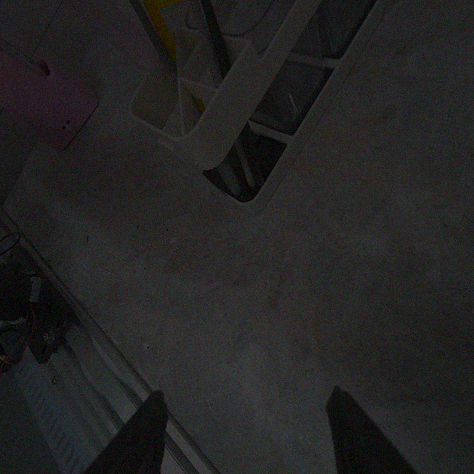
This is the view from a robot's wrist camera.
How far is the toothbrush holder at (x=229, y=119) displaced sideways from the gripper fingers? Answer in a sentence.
The arm's lateral step to align the jaws with the toothbrush holder at (x=229, y=119) is 1.4 centimetres to the left.
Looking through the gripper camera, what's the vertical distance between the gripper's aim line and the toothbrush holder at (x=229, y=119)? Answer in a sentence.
In the wrist view, the vertical jog that puts the tool tip in line with the toothbrush holder at (x=229, y=119) is 8.2 centimetres up.
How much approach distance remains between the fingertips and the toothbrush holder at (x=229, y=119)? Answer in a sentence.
The forward distance from the fingertips along the gripper's axis to the toothbrush holder at (x=229, y=119) is 13.6 centimetres.
